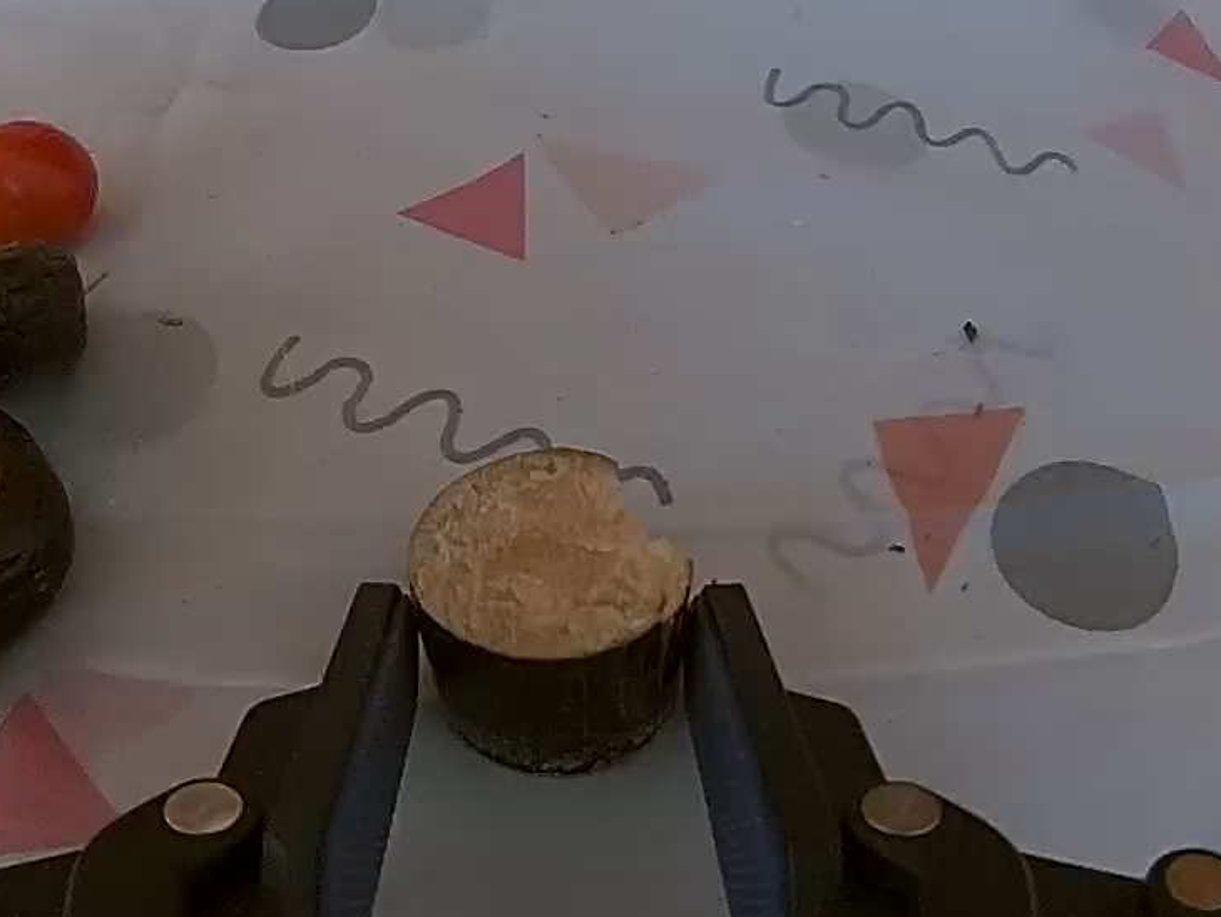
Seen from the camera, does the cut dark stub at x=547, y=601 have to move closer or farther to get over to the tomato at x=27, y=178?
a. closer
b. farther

b. farther

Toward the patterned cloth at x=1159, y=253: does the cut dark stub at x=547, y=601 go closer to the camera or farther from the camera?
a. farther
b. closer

a. farther

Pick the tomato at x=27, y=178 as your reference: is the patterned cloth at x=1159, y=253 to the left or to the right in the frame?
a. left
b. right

b. right

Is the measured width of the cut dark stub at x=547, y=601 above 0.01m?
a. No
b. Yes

b. Yes

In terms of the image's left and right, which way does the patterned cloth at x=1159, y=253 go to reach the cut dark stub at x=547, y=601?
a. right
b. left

b. left

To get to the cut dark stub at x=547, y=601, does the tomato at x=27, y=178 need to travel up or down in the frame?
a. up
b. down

b. down

